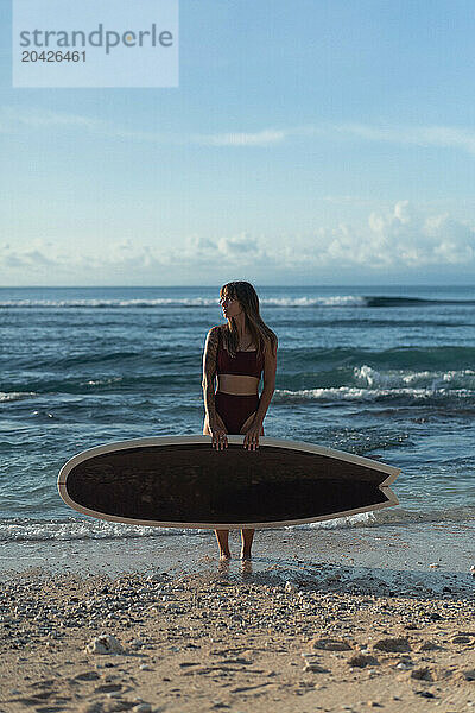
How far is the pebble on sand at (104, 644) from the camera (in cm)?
297.3
